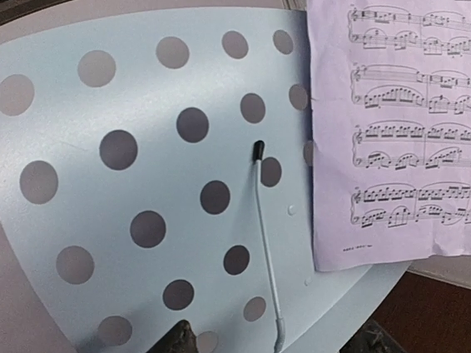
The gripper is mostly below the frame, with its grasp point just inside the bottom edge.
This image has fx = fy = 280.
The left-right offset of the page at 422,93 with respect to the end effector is 10.3 cm right.
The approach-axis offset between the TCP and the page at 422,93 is 12.3 cm.
